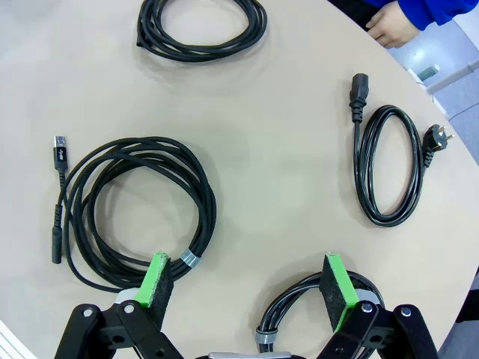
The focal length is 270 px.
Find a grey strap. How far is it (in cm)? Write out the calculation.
Pixel: (190, 259)
Opposite edges: (182, 253), (197, 263)
Span in pixels = sqrt((197 - 182)^2 + (263 - 253)^2) = 18 px
True span: about 1.6 cm
Depth = focal length * true span / span in pixels = 270 * 1.6 / 18 = 24.0 cm
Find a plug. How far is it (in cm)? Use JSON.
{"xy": [360, 86], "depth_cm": 27.2}
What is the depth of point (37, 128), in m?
0.227
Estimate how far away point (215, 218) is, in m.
0.235
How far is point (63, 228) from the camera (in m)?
0.209
